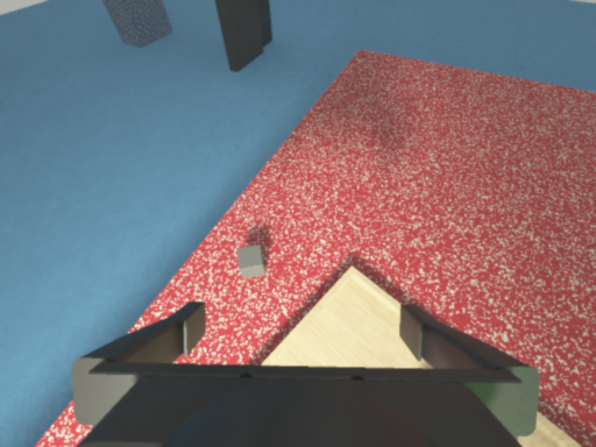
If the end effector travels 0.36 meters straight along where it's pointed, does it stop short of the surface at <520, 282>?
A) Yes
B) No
B)
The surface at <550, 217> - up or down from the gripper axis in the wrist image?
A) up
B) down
A)
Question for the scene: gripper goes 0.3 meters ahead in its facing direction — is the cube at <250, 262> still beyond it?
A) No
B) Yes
A)
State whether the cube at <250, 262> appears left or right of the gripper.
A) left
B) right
A)
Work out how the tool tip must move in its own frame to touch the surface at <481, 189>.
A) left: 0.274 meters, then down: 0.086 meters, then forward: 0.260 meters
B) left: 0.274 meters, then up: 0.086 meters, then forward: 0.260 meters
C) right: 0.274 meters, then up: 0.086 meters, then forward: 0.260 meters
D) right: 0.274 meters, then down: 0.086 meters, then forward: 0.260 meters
C)
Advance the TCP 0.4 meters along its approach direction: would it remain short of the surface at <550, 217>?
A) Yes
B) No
B)
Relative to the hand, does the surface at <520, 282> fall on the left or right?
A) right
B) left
A)
